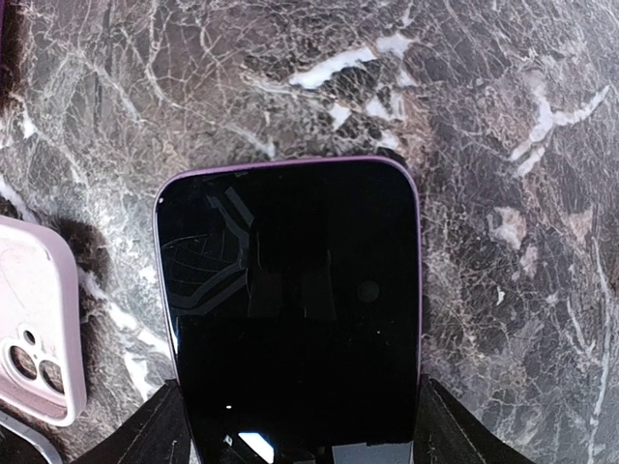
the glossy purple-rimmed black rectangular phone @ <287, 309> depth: 8.8 cm.
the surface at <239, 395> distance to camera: 9.0 cm.
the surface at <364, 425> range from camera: 9.0 cm.
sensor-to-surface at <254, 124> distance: 8.8 cm.
